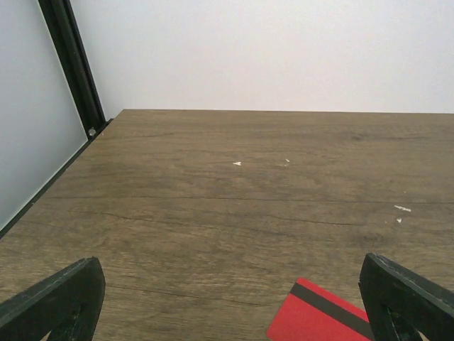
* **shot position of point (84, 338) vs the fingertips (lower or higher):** lower
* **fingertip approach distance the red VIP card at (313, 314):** 6.2 centimetres
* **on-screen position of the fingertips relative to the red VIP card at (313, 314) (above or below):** above
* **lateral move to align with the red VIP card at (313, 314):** 5.8 centimetres right
